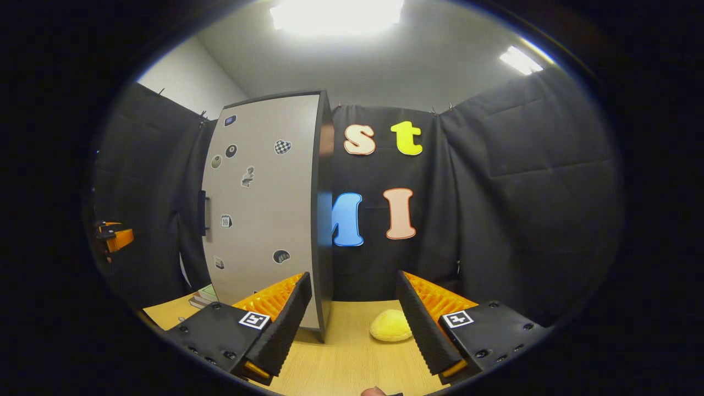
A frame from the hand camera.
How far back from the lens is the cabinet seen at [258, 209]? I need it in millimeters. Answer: around 409 millimeters
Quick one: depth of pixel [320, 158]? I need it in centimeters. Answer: around 45.0 centimeters
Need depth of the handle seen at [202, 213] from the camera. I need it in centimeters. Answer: around 37.9 centimeters
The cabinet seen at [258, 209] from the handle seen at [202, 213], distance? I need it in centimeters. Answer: around 20.8 centimeters
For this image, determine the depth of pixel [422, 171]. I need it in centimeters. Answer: around 97.1 centimeters
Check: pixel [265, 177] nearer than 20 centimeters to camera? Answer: no
